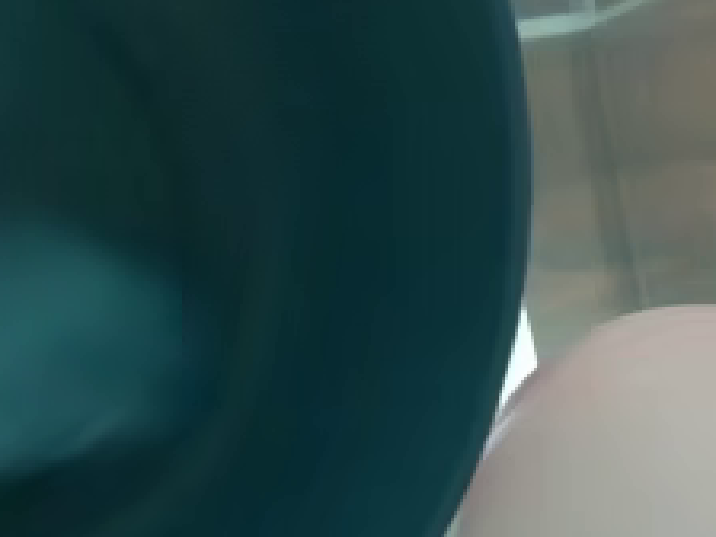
what is distance of the point at x=570, y=295 to the camera
(Unit: meters)
Maybe 0.225 meters.
what is distance of the point at x=183, y=202 to the camera
(Unit: meters)
Maybe 0.166 meters.
what is distance of the point at x=75, y=250 to the camera
(Unit: meters)
Maybe 0.167 meters.
what is distance of the point at x=327, y=206 to the camera
(Unit: meters)
Maybe 0.150 meters.
